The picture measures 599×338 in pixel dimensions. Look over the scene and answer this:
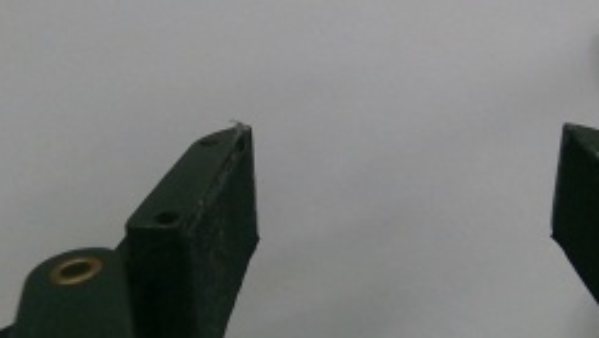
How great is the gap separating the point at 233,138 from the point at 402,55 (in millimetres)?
142

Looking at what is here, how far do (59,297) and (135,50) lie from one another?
0.534ft

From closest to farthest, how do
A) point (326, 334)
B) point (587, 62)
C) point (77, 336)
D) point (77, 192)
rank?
point (77, 336)
point (326, 334)
point (77, 192)
point (587, 62)

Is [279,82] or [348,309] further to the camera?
[279,82]

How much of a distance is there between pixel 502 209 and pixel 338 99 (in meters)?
0.073

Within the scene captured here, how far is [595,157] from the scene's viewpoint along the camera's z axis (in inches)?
3.27

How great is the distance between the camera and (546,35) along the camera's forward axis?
0.235 m

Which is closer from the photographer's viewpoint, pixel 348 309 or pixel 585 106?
pixel 348 309

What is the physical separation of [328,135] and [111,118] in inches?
3.02

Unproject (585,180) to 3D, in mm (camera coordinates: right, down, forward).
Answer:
(49, 2, 86)

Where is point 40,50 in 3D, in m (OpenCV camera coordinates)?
(-0.098, -0.046, 0.209)

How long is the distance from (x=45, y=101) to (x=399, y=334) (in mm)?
144

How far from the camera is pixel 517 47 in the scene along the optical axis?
0.228m

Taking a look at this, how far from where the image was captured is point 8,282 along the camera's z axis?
159 millimetres

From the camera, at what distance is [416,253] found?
0.170 m

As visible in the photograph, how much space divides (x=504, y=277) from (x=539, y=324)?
0.017m

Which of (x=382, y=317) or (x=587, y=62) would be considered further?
(x=587, y=62)

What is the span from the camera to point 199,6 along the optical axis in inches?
9.04

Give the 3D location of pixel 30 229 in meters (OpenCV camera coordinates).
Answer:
(-0.080, 0.018, 0.168)

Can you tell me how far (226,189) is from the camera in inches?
3.38

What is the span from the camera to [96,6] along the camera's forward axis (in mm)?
225

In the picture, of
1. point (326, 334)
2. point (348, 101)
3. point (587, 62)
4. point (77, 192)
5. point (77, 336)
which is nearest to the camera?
point (77, 336)

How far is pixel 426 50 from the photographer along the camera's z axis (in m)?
0.224
